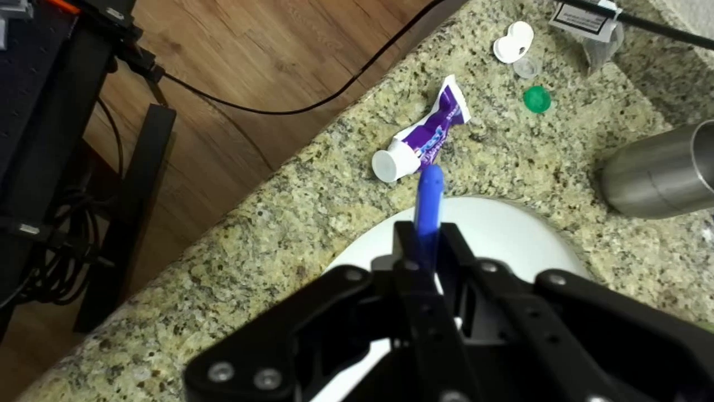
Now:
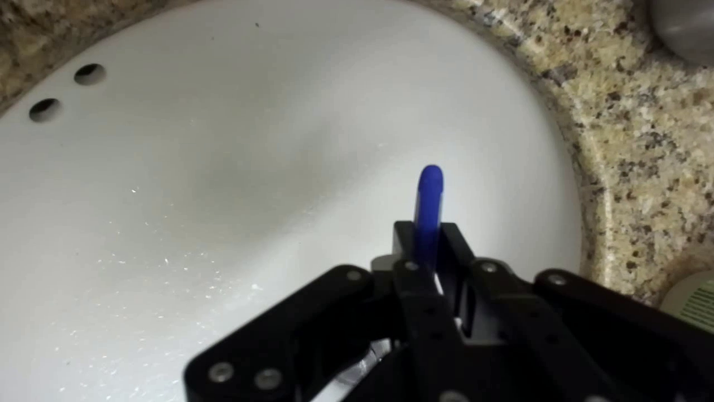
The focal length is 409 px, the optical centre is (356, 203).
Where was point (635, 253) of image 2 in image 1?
hidden
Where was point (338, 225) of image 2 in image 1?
hidden
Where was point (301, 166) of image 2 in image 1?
hidden
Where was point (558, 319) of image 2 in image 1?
on the gripper
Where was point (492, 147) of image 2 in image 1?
[544, 268]
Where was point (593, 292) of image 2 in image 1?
on the gripper
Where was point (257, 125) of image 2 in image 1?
hidden
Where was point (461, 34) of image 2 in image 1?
[520, 213]
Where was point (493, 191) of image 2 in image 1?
hidden
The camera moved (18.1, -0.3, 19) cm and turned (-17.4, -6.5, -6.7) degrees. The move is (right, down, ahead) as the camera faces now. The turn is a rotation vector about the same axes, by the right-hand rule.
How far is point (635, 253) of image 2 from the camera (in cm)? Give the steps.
Match in image 1: hidden, so can't triangulate
Depth ~ 26.0 cm
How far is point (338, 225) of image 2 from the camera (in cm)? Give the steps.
Match in image 1: hidden, so can't triangulate
Depth ~ 26.7 cm
